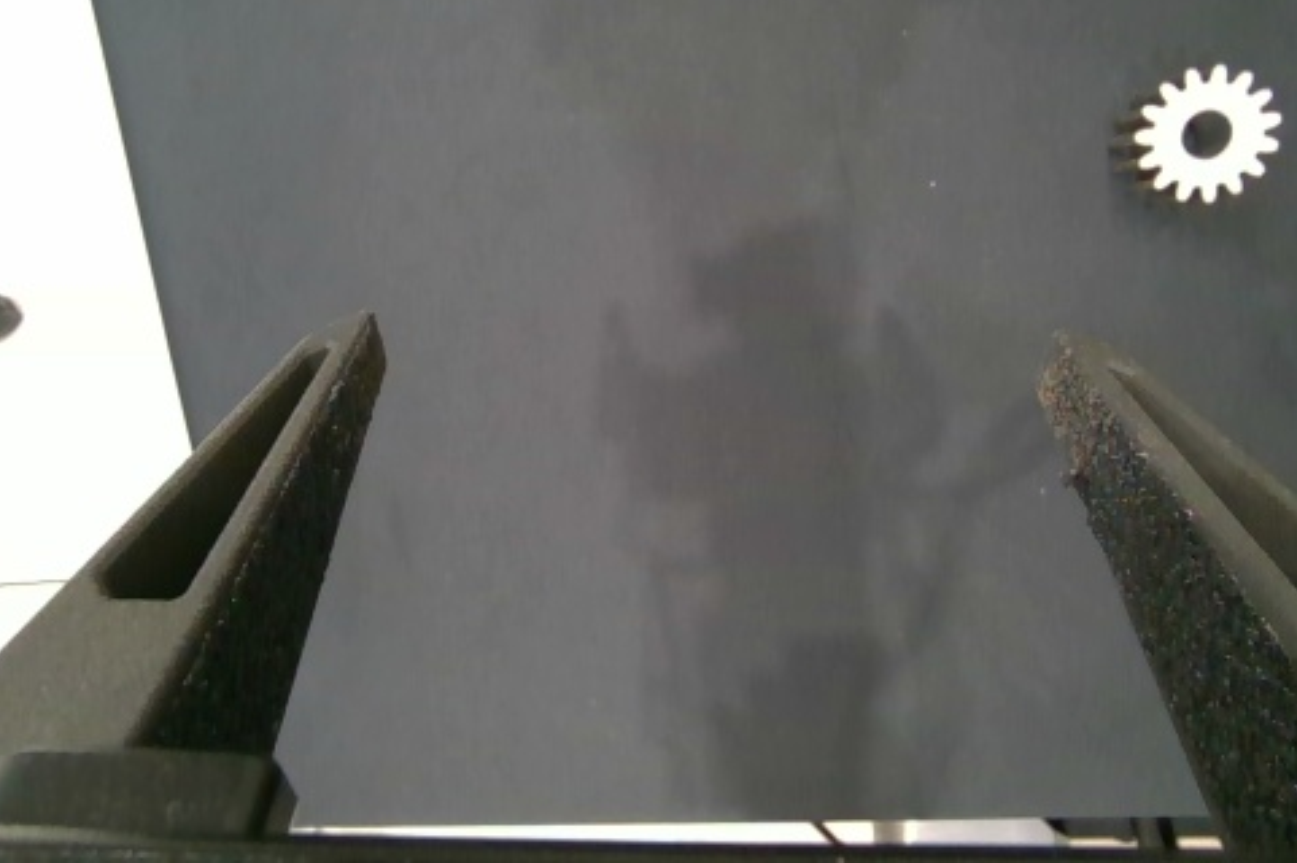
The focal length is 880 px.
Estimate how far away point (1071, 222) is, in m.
0.31
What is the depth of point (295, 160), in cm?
35.0
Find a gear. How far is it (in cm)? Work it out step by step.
Pixel: (1217, 103)
Endpoints: (1161, 95), (1254, 177)
Size in pixels = √((1254 - 1161)² + (177 - 95)²) = 124 px
Real size ≈ 4.0 cm
Distance from the camera = focal length · real size / size in pixels = 880 · 4.0 / 124 = 28.4 cm
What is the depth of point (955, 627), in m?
0.34
